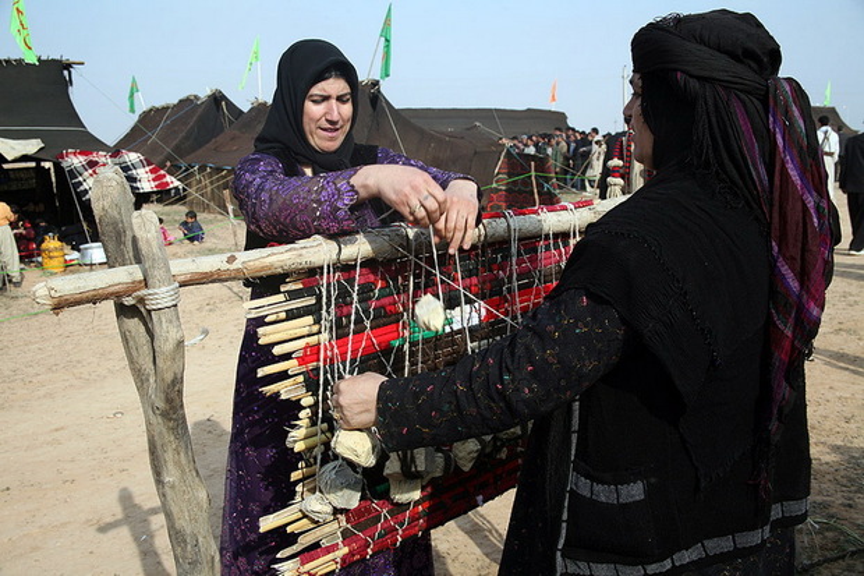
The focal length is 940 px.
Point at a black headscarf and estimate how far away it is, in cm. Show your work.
Pixel: (749, 165)
Endpoints: (698, 14), (765, 479)
Span in the image = sqrt((765 - 698)^2 + (479 - 14)^2) = 470 px
Physical span: about 85.4 cm
Distance = focal length * physical span / span in the image = 940 * 85.4 / 470 = 170.8 cm
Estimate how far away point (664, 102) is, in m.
1.755
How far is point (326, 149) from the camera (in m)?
2.530
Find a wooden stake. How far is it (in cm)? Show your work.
Pixel: (158, 373)
Endpoints: (113, 166), (199, 573)
Span in the image = sqrt((199 - 113)^2 + (573 - 166)^2) = 416 px
Physical span: about 87.9 cm
Distance = focal length * physical span / span in the image = 940 * 87.9 / 416 = 198.6 cm
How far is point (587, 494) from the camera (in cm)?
177.4
